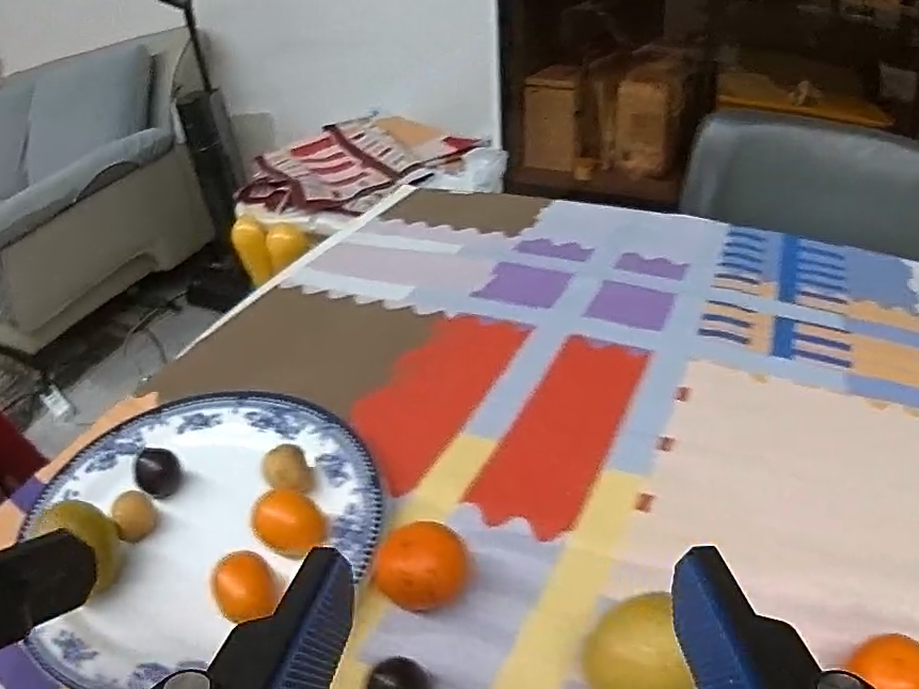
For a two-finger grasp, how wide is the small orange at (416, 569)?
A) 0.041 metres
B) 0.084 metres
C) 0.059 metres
A
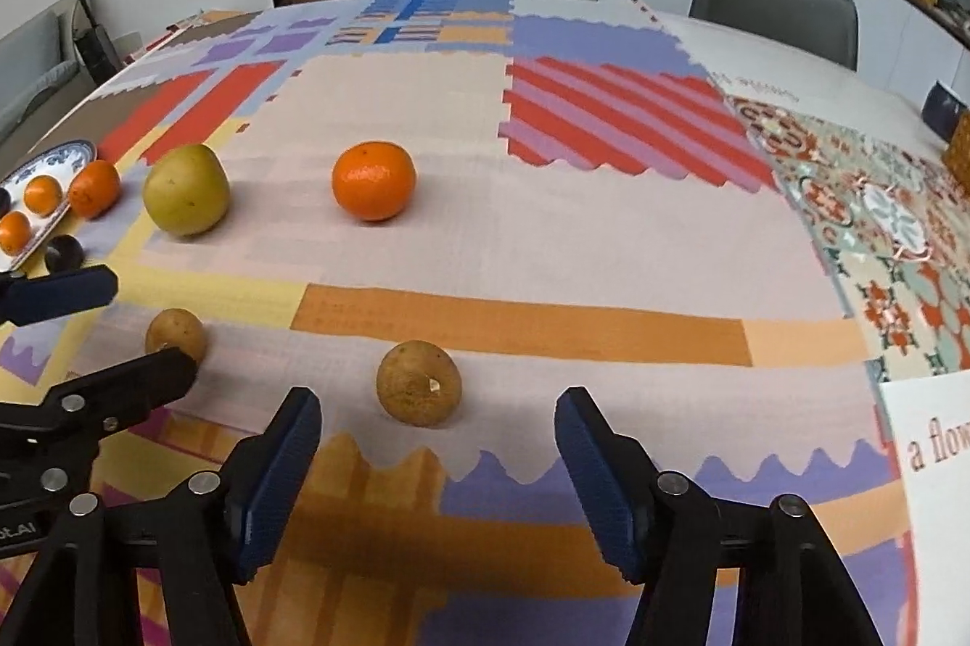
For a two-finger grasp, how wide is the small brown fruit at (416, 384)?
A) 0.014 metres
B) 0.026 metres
B
